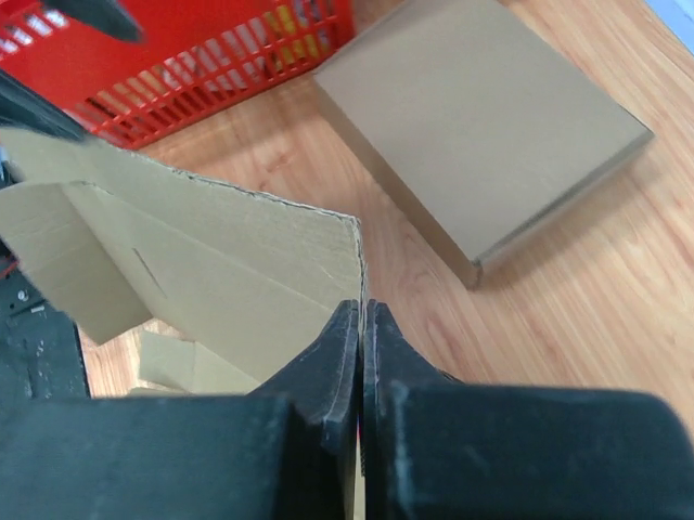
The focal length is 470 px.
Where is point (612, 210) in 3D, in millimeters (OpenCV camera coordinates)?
(245, -45, 419)

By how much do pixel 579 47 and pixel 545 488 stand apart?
1.805ft

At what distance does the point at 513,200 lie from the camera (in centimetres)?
38.0

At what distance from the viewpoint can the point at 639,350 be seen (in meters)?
0.382

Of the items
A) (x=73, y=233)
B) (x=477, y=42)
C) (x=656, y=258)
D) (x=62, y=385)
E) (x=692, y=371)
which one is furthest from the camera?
(x=62, y=385)

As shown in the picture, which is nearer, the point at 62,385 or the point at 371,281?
the point at 371,281

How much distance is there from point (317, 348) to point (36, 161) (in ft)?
0.896

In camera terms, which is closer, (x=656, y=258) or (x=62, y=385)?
(x=656, y=258)

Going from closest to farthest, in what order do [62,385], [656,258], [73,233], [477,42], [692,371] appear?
1. [73,233]
2. [692,371]
3. [656,258]
4. [477,42]
5. [62,385]

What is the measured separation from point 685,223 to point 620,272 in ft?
0.238

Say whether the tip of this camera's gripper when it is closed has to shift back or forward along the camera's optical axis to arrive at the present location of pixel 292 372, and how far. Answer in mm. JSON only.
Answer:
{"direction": "back", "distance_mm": 60}

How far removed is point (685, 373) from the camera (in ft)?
1.211

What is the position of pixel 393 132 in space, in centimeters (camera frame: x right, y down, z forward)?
(4.3, -11.7, 42.6)

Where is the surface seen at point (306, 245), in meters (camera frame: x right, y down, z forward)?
(-0.015, -0.005, 0.171)

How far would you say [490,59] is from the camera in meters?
0.423

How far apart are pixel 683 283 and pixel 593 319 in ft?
0.266

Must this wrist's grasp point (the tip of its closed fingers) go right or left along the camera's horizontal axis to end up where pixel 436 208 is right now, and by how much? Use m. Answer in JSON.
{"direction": "right", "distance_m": 0.078}

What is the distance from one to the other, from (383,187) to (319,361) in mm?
400

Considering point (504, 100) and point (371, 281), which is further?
point (371, 281)

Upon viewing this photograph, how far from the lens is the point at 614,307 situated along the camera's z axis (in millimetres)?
396

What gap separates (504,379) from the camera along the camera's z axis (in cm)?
40.3

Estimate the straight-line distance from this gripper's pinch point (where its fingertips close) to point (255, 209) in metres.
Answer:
0.056

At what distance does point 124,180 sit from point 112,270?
0.504ft

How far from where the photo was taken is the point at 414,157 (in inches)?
16.29

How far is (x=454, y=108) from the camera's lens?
1.369 feet

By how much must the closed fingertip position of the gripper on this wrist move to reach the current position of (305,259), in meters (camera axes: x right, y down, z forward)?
(-0.014, -0.017, 0.029)

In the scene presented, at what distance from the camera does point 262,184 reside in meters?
0.519
